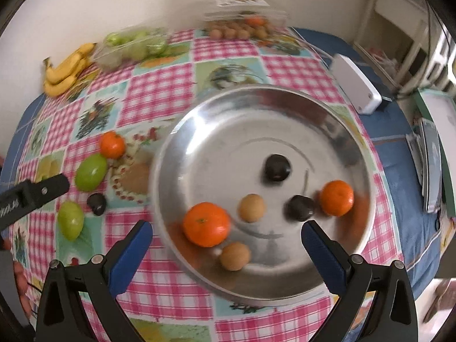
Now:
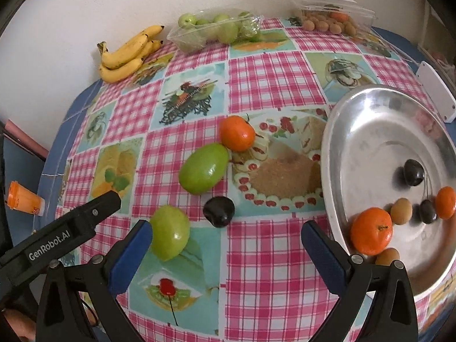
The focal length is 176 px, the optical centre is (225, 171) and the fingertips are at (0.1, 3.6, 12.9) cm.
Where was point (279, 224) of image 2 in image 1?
[135, 214]
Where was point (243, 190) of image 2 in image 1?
[115, 188]
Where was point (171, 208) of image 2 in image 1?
[70, 202]
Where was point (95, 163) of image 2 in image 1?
[35, 172]
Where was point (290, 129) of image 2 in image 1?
[154, 138]
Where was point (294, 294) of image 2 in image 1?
[150, 273]
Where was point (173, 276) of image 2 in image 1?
[77, 253]
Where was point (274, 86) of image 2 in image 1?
[156, 100]
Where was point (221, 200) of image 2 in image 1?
[96, 196]
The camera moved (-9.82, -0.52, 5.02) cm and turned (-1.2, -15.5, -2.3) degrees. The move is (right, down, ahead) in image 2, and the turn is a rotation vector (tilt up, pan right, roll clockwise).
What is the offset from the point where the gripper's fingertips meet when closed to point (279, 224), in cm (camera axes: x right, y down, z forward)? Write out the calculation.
Match in image 1: (135, 214)
Lens distortion: too large to triangulate
Estimated depth ~ 14.4 cm
Right of the camera ~ 4.7 cm
Down from the camera ~ 4.6 cm
Offset = (right, down, depth) - fingertips = (4.7, 4.6, 14.4) - (0.1, 3.6, 12.9) = (4.6, 1.0, 1.5) cm
Between the fingers? maybe
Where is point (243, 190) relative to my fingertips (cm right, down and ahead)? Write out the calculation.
Match in image 1: (115, 188)
Lens distortion: too large to triangulate
Estimated depth ~ 16.6 cm
Right of the camera = (x - centre x) * depth / focal length = (243 - 225) * 16.6 / 176 = 1.7 cm
Down from the camera = (y - centre y) * depth / focal length = (190 - 171) * 16.6 / 176 = 1.8 cm
Offset = (right, down, depth) - fingertips = (1.7, 1.8, 16.6) - (0.1, 3.6, 12.9) = (1.6, -1.8, 3.7) cm
Between the fingers? no
